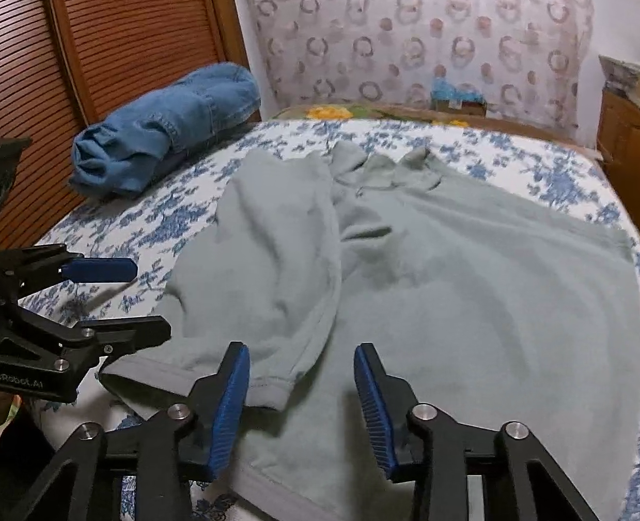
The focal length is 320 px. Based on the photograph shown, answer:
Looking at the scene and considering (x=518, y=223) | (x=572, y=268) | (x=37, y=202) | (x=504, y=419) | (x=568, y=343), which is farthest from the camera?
(x=37, y=202)

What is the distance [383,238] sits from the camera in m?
0.21

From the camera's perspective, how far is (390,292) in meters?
0.18

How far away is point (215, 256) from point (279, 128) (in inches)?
13.27

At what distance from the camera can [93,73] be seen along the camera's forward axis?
64.5cm

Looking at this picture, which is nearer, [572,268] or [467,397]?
[467,397]

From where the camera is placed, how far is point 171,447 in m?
0.06

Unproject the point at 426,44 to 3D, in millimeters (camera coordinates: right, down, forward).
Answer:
(683, -1341, 1604)

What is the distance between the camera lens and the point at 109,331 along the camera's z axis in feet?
0.43

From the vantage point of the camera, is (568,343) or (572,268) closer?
(568,343)

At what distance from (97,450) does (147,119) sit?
1.212 feet

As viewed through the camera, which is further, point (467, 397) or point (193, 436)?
point (467, 397)

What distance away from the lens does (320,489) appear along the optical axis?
4.33 inches

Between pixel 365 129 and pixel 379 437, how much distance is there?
0.43 metres

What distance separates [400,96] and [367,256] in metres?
2.08

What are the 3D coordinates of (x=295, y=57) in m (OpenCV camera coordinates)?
(-0.153, -1.449, 1.969)

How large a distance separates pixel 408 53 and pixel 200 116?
188.2cm

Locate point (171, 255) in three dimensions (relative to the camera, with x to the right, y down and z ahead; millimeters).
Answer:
(-124, -5, 252)

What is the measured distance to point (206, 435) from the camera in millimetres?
67

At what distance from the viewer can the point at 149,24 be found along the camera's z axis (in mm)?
766

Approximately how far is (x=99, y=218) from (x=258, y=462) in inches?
14.23

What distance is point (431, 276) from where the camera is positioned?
7.42 inches

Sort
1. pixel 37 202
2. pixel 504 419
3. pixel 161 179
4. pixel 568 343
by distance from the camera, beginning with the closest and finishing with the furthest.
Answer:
pixel 504 419
pixel 568 343
pixel 161 179
pixel 37 202
